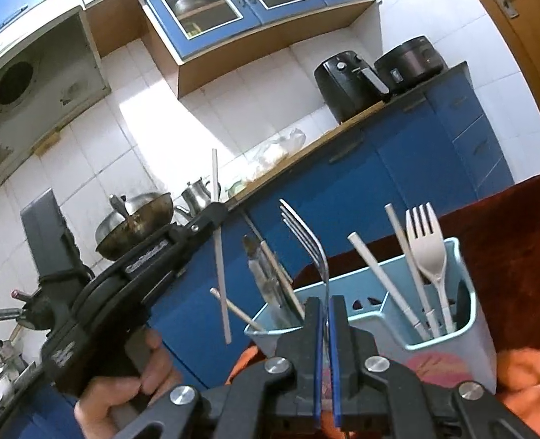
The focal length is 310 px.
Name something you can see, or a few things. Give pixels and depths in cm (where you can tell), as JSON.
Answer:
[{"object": "white fork", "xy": [428, 245], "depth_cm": 19.3}, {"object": "metal fork", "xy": [303, 232]}, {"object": "holder", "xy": [467, 310], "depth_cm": 16.7}]

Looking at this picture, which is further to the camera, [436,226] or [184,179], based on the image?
[184,179]

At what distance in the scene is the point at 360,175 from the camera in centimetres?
90.7

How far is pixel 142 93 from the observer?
1201 mm

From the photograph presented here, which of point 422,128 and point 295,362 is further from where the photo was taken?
point 422,128

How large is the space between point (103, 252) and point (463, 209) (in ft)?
3.119

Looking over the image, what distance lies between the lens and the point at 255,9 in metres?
1.032

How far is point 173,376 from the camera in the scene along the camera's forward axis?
0.173m

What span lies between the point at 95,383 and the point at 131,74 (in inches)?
55.18

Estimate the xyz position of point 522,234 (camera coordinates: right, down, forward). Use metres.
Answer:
(0.282, 0.015, 0.257)

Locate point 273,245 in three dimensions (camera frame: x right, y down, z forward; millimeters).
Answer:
(10, 70, 817)

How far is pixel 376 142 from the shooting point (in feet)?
3.055

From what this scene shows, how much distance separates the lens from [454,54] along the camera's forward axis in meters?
1.111

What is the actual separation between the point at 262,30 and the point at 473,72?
0.984 m

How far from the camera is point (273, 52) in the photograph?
4.485 feet

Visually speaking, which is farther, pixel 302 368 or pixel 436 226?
pixel 436 226

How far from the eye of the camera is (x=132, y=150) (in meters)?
1.185

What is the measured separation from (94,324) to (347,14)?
66.16 inches
